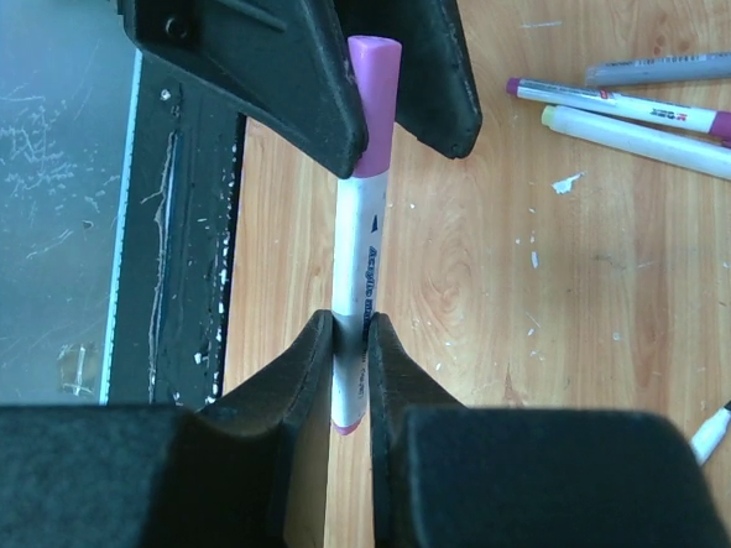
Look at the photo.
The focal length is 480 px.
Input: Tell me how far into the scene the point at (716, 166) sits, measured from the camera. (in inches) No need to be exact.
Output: 8 in
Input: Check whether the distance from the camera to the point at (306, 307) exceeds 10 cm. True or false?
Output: True
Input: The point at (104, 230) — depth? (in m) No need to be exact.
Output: 0.43 m
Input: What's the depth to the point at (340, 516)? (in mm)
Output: 293 mm
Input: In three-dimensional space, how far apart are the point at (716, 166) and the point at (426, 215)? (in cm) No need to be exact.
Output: 14 cm
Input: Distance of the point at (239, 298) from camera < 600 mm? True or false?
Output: True
